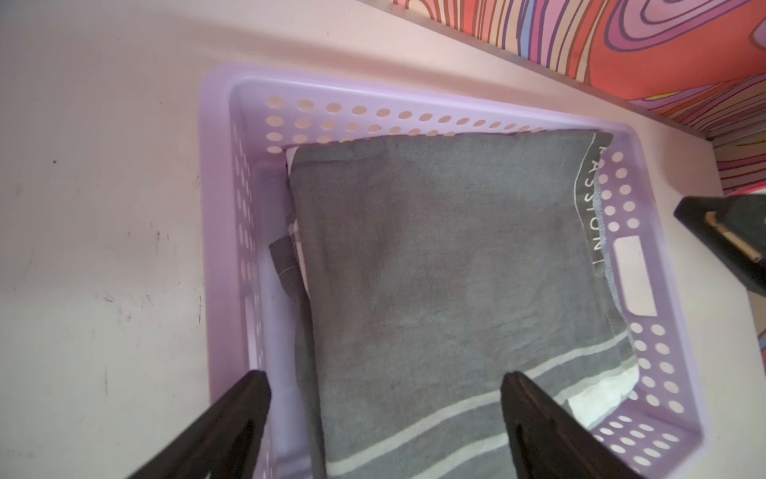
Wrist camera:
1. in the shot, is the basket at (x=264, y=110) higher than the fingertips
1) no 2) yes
2
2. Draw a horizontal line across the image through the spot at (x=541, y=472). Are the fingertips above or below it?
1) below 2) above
2
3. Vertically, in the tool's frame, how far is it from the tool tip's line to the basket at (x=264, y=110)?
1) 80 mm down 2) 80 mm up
2
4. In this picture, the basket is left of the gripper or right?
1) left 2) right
1
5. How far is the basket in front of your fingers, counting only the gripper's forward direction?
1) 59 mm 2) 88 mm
2
